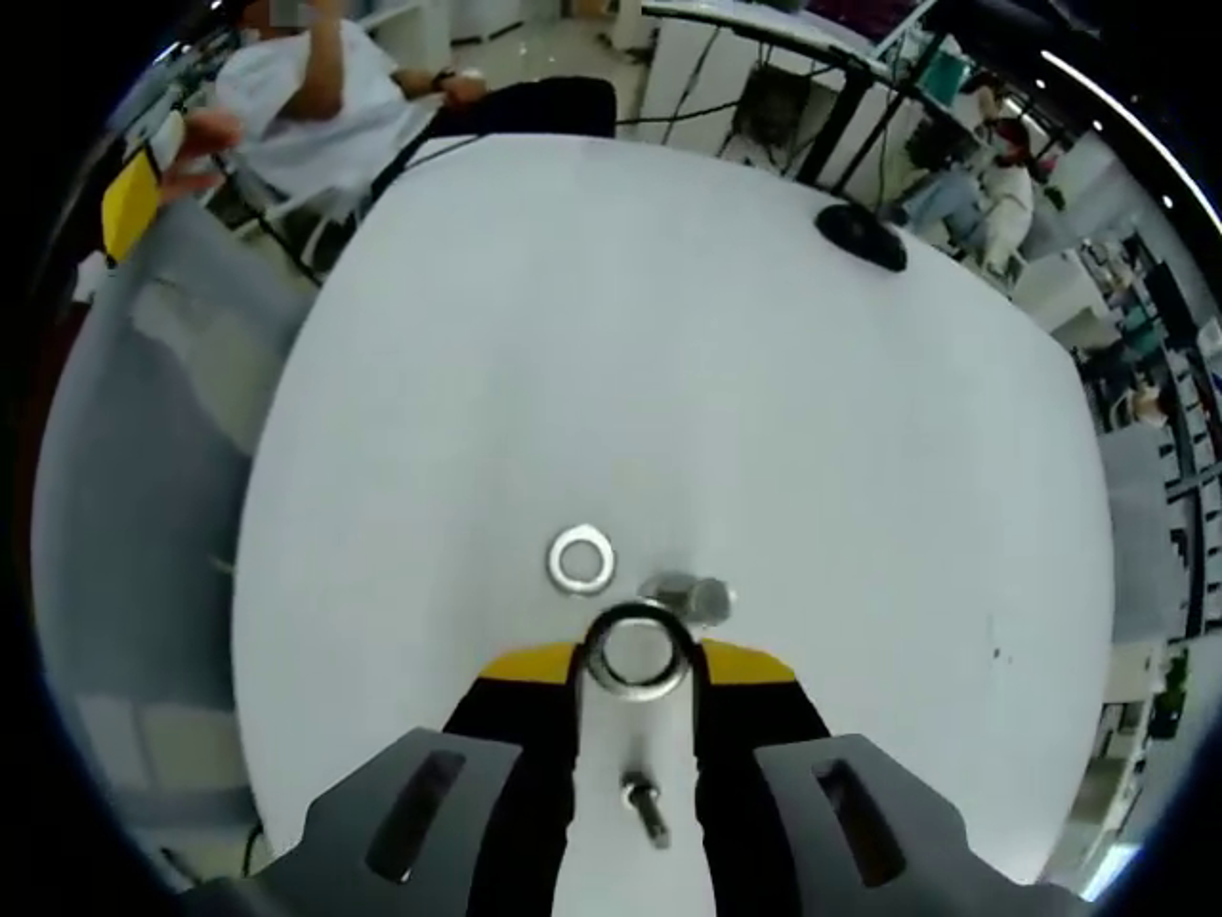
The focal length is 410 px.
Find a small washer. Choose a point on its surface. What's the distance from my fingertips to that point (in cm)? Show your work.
Where the fingertips would meet: pixel (635, 652), depth ≈ 12.5 cm
Small washer: pixel (583, 533), depth ≈ 20.3 cm
Ahead = object depth - fingertip depth = 20.3 - 12.5 = 7.8 cm
Right of the fingertips ≈ -2.4 cm
Down from the fingertips ≈ -2.8 cm
Straight-line distance = √(ahead² + right² + down²) = √(7.8² + (-2.4)² + (-2.8)²) = 8.6 cm
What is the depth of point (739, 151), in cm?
137.8
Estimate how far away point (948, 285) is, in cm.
33.7
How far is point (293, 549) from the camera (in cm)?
17.7
